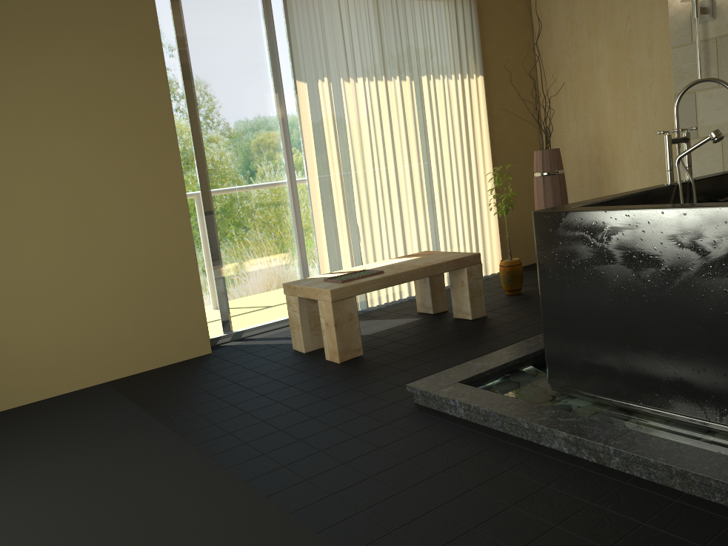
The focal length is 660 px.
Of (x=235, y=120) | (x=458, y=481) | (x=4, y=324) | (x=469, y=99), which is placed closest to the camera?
(x=458, y=481)

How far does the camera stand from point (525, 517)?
1.81 meters

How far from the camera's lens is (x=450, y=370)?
9.45ft

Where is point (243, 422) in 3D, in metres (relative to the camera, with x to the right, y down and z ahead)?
(-0.51, 0.63, 2.81)

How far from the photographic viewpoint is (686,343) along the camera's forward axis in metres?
2.14

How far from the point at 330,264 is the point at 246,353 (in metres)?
0.90

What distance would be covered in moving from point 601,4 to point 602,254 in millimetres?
3532

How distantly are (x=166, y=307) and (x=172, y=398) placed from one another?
780mm

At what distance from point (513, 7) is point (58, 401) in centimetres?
454

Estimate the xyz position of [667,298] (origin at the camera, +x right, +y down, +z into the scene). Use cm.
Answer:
(100, 9, 216)

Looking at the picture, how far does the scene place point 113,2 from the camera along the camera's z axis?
3623mm

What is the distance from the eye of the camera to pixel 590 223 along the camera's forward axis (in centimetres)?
234

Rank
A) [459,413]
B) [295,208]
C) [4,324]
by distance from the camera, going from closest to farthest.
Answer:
[459,413] → [4,324] → [295,208]

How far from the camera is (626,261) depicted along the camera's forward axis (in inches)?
88.9

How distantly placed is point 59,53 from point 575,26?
387 centimetres

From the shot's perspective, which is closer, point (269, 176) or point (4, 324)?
point (4, 324)

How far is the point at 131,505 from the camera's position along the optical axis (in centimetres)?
219

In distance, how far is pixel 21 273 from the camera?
3.44m

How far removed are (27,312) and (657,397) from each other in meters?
3.03

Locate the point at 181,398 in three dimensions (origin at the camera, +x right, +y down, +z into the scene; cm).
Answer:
(-90, 61, 325)

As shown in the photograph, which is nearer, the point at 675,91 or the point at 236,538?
the point at 236,538

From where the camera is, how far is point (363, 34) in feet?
14.9

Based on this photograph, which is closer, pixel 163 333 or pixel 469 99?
pixel 163 333
